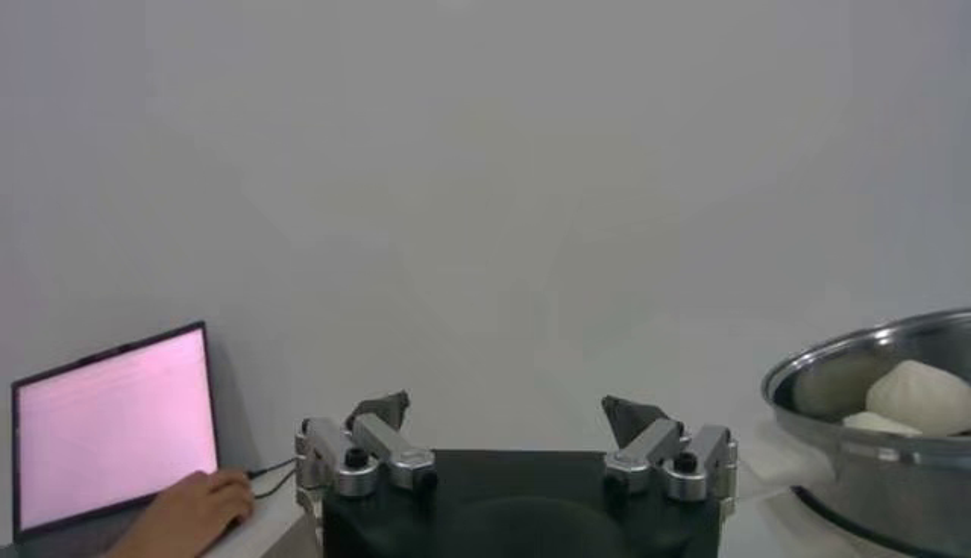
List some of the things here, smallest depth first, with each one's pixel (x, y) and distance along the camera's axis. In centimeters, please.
metal bowl: [911, 495]; 28.0 cm
white bun: [861, 420]; 41.7 cm
laptop: [96, 437]; 75.1 cm

